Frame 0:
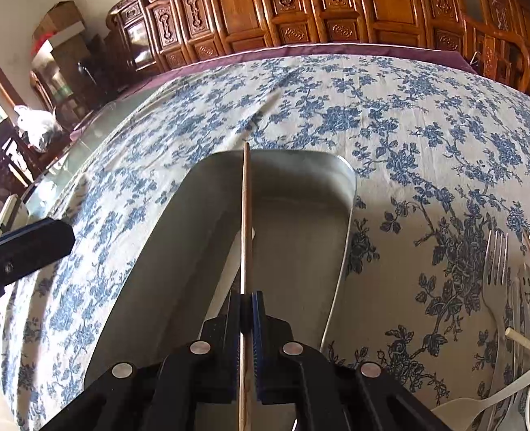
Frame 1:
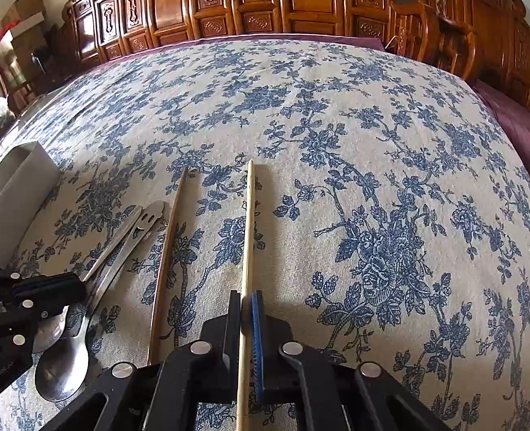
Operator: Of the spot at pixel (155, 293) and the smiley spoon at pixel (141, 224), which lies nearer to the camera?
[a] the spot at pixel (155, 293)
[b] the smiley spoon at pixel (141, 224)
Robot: [a]
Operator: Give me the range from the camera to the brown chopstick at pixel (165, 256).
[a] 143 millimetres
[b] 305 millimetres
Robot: [a]
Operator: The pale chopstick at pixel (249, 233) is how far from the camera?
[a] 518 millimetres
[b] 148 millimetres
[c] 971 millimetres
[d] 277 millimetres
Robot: [b]
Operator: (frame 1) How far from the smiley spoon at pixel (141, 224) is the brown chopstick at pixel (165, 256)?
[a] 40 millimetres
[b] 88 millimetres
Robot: [a]
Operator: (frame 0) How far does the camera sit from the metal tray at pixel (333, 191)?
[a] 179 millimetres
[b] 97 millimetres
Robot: [a]
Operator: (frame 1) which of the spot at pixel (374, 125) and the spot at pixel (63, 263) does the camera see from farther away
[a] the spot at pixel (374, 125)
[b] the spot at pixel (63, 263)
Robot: [a]
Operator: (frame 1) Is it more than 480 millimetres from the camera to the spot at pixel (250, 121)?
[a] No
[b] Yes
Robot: [a]
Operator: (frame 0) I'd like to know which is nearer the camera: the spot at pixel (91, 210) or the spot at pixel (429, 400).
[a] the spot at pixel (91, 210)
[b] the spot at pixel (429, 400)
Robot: [b]
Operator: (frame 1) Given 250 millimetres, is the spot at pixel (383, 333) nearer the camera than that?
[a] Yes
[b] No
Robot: [a]
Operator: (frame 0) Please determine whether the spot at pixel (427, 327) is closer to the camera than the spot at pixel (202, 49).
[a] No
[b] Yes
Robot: [b]
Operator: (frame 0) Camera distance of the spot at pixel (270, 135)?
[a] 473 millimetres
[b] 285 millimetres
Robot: [b]
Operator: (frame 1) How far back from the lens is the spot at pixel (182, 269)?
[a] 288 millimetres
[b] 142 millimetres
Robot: [b]
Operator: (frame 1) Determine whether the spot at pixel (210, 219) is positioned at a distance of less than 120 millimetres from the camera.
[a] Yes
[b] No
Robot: [b]
